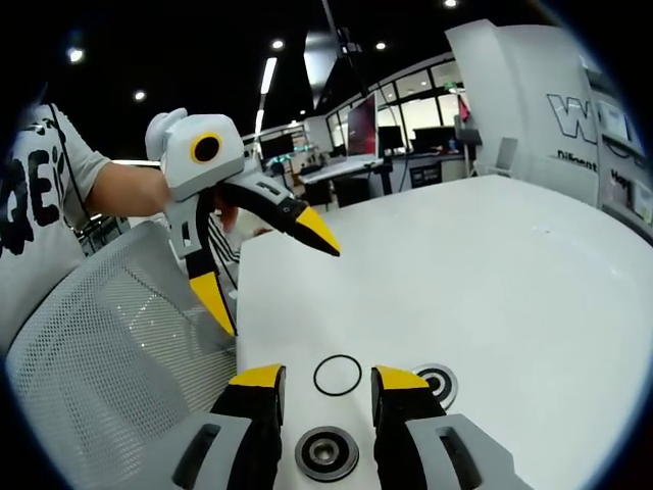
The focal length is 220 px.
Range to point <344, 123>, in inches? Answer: ~175.0 inches
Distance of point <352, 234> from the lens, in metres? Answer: ~0.437 metres
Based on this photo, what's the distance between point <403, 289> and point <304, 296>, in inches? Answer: ~5.1 inches
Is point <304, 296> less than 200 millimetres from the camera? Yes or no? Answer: no
